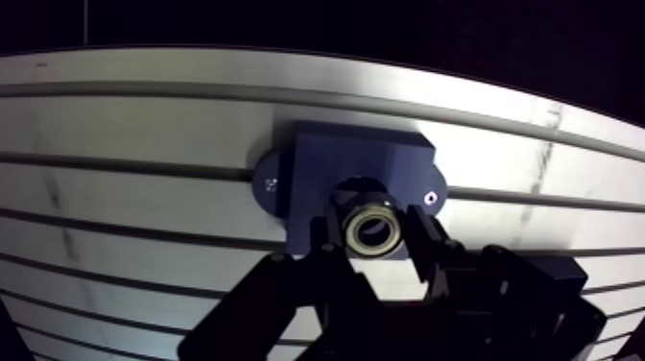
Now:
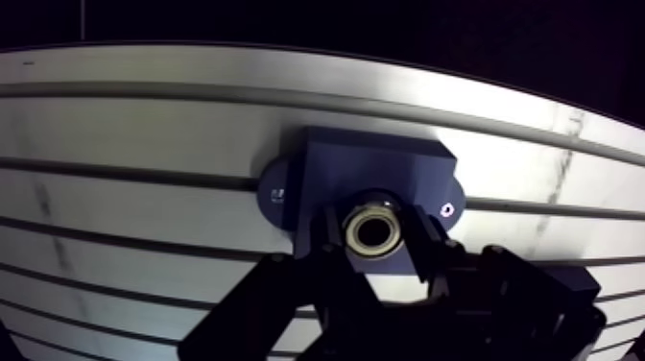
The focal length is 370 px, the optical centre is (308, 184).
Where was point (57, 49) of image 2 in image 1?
[68, 52]
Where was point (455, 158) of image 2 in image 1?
[434, 148]
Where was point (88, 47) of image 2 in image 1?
[98, 50]
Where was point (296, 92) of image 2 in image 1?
[287, 90]
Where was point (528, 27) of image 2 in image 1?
[504, 25]
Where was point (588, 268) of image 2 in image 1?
[576, 258]
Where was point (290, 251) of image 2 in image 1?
[283, 238]
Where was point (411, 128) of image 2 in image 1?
[394, 121]
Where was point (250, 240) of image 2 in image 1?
[246, 228]
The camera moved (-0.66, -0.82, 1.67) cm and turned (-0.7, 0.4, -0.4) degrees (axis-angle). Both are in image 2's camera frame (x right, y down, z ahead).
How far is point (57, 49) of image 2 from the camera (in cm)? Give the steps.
Same point in image 1: (68, 52)
Lens distortion: too large to triangulate
Estimated depth ≈ 15.8 cm
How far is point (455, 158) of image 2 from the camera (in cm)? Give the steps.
Same point in image 1: (434, 148)
Lens distortion: too large to triangulate
Estimated depth ≈ 17.3 cm
